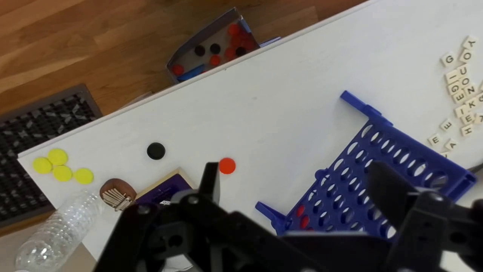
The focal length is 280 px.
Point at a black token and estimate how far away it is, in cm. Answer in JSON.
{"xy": [156, 150], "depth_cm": 50.1}
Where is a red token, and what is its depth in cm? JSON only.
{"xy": [227, 163], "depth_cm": 51.6}
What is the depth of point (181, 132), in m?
0.49
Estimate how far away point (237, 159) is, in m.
0.52
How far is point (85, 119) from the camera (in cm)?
115.0
